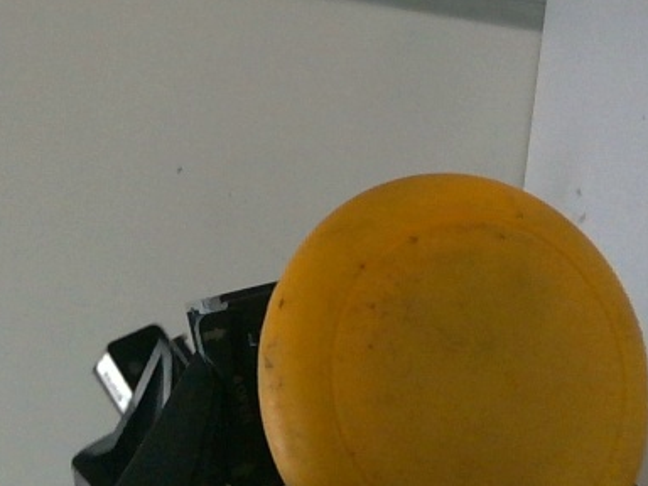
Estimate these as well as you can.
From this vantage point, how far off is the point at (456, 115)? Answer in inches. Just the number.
32.6
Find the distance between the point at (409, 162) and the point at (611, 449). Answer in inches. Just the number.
30.2
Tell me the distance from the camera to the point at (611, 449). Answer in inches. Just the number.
2.7
